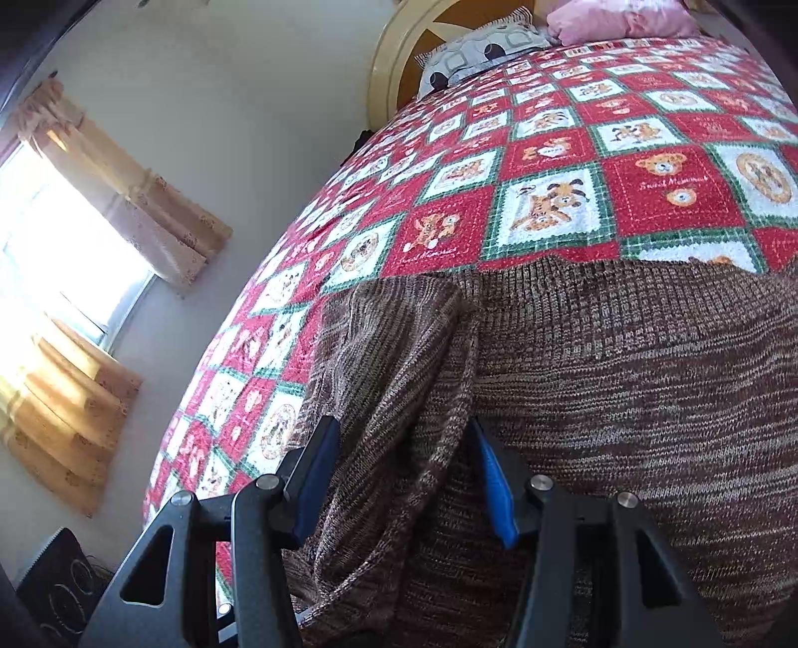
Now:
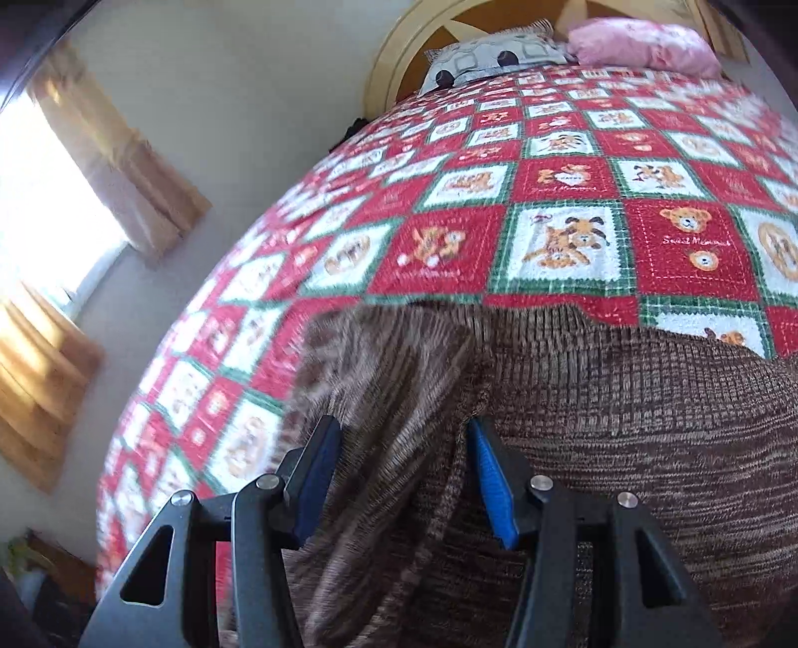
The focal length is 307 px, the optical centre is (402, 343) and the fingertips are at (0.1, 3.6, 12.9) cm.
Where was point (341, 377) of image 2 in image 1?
[350, 339]
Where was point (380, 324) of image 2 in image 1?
[381, 293]
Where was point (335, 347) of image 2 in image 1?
[345, 319]
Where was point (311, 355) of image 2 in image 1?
[327, 331]
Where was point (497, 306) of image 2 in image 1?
[488, 270]
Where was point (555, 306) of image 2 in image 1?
[538, 260]
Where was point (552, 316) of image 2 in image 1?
[536, 268]
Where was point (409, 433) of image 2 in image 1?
[404, 371]
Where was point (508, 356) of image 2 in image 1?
[499, 308]
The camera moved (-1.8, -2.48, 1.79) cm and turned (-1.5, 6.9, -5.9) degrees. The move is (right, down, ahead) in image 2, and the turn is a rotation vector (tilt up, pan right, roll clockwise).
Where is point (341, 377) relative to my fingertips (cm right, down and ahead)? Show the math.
Match in image 1: (350, 339)
Lens distortion: small
Corrected for the turn = (350, 339) rotated by (1.5, -6.9, 5.9) degrees = (312, 323)
Shift in y = 323 - 377 = -54 px
Pixels from centre = 323 - 343 = -20 px
Depth = (focal length × move down - pixels from centre × move ahead) / shift = (307 × (-2.48) - (-20) × 1.79) / (-54) = (-761.36 - (-35.8)) / (-54) = -725.56 / (-54) = 13.4 cm
Right of the camera = (x - centre x) × depth / focal length = (341 - 402) × 13.4 / 307 = -2.7 cm
Down from the camera = (y - centre y) × depth / focal length = (377 - 343) × 13.4 / 307 = 1.5 cm
From the fingertips = (right, down, depth) - fingertips = (-2.7, 1.5, 13.4) - (0.1, 3.6, 12.9) = (-2.8, -2.1, 0.5) cm
If I closed now, would that point be between the fingertips? no
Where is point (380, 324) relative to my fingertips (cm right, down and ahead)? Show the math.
Match in image 1: (381, 293)
Lens distortion: small
Corrected for the turn = (381, 293) rotated by (1.5, -6.9, 5.9) degrees = (349, 280)
Shift in y = 280 - 324 = -44 px
Pixels from centre = 280 - 343 = -63 px
Depth = (focal length × move down - pixels from centre × move ahead) / shift = (307 × (-2.48) - (-63) × 1.79) / (-44) = (-761.36 - (-112.77)) / (-44) = -648.59 / (-44) = 14.7 cm
Right of the camera = (x - centre x) × depth / focal length = (380 - 402) × 14.7 / 307 = -1.1 cm
Down from the camera = (y - centre y) × depth / focal length = (324 - 343) × 14.7 / 307 = -0.9 cm
From the fingertips = (right, down, depth) - fingertips = (-1.1, -0.9, 14.7) - (0.1, 3.6, 12.9) = (-1.2, -4.5, 1.8) cm
If I closed now, would that point be between the fingertips? no
